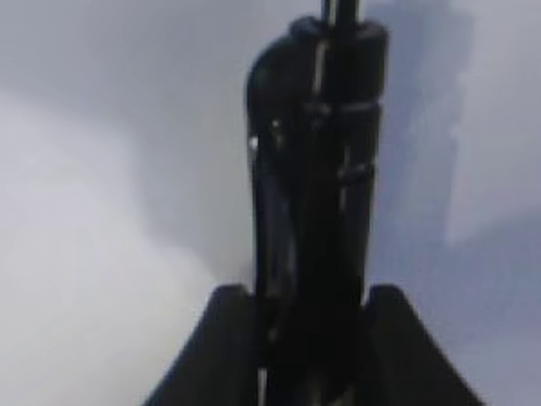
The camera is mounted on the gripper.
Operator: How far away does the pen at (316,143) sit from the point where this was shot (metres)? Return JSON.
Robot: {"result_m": 0.098}
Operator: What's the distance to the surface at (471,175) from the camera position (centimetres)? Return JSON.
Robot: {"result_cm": 12.1}
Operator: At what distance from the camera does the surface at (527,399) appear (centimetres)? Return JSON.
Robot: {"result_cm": 13.6}
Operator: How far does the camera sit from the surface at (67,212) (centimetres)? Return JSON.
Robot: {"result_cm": 12.9}
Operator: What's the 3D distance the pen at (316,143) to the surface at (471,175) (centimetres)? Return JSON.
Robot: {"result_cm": 3.2}
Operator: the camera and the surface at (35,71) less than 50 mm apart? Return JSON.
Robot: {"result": false}
